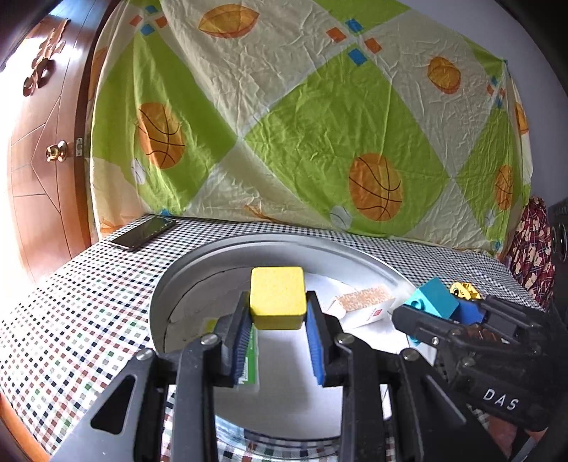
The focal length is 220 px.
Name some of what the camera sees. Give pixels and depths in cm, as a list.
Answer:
- round metal tin (185, 281): 23.0 cm
- yellow block (278, 297): 10.9 cm
- teal brick (435, 302): 11.2 cm
- phone (142, 233): 39.1 cm

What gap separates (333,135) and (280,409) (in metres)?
0.467

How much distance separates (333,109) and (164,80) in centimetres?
39.1

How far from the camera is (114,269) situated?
0.896 ft

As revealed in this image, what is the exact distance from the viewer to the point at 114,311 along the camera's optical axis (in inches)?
7.87

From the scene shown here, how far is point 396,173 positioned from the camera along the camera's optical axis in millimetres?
439

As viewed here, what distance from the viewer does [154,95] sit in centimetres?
35.4

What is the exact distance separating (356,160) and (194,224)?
396mm

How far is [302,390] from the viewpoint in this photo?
155 mm

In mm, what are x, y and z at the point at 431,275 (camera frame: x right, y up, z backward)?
(325, -70, -373)

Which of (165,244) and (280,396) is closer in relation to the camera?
(280,396)

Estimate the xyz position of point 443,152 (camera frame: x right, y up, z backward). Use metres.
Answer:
(0.433, 0.234, -0.405)

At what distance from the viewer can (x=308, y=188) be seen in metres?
0.475

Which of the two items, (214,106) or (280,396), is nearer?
(280,396)

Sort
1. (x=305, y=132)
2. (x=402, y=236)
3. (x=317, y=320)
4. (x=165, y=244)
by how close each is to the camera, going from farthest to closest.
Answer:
(x=402, y=236) > (x=305, y=132) > (x=165, y=244) > (x=317, y=320)

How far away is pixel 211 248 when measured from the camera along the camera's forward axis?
261 mm

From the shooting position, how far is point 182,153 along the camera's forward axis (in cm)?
43.1

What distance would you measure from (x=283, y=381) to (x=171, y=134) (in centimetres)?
50.4
